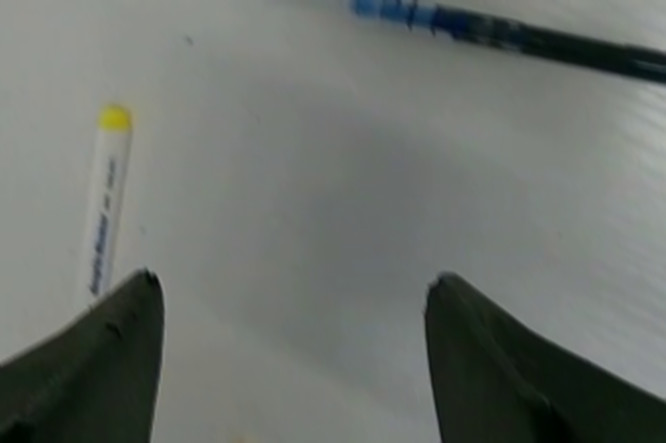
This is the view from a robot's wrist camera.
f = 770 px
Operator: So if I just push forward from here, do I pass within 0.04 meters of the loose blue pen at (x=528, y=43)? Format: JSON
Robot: {"answer": false}
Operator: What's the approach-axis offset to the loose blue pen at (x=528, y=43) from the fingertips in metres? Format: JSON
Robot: {"answer_m": 0.102}
